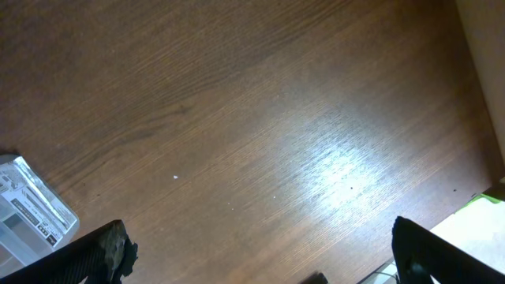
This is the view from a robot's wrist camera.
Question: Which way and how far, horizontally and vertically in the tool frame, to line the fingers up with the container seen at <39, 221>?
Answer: To center the container seen at <39, 221> on the tool axis, the gripper moves 202 millimeters left and 99 millimeters down.

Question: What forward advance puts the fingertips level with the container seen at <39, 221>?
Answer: Roughly 115 millimeters ahead of the tips.

